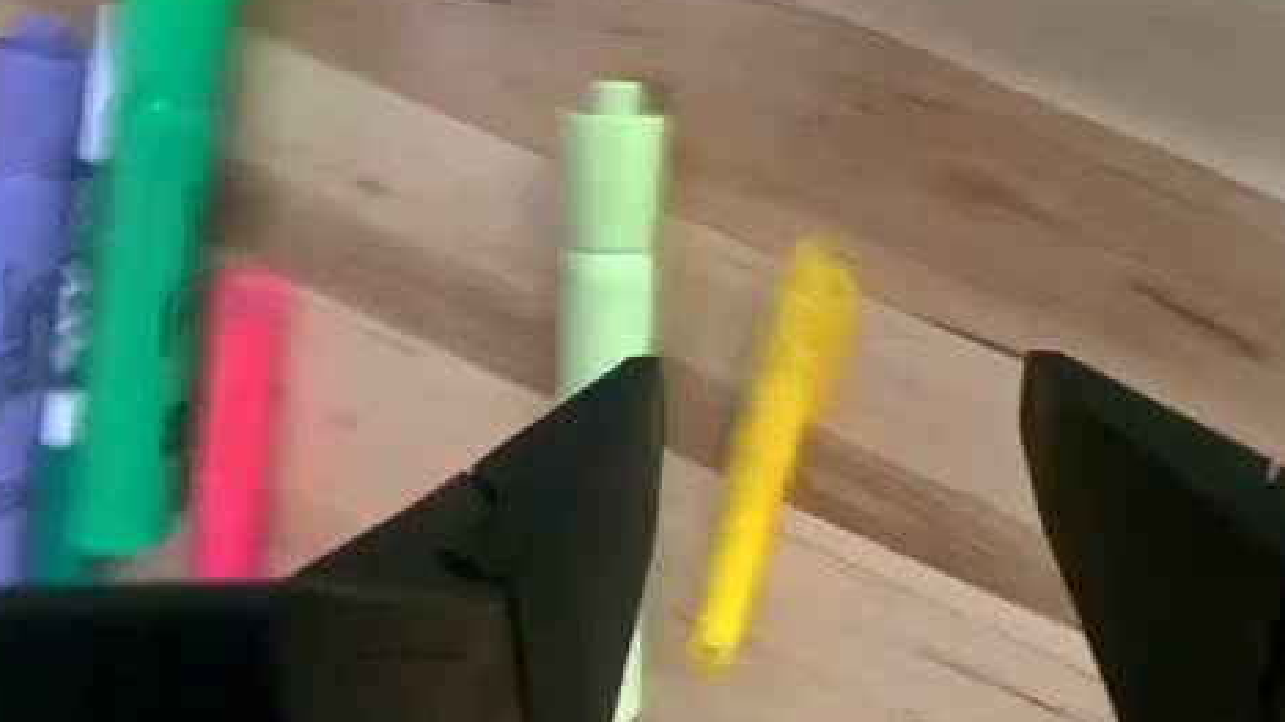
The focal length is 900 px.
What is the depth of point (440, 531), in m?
0.065
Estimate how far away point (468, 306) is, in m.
0.176
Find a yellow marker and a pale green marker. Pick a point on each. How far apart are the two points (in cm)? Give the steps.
Yellow marker: at (816, 292), depth ≈ 15.8 cm
Pale green marker: at (616, 135), depth ≈ 15.1 cm
Offset in the image plane ≈ 4.3 cm
Depth offset = 15.8 - 15.1 = 0.7 cm
Straight-line distance = √(offset in the image plane² + depth offset²) = √(4.3² + 0.7²) = 4.4 cm
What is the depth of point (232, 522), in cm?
18.3
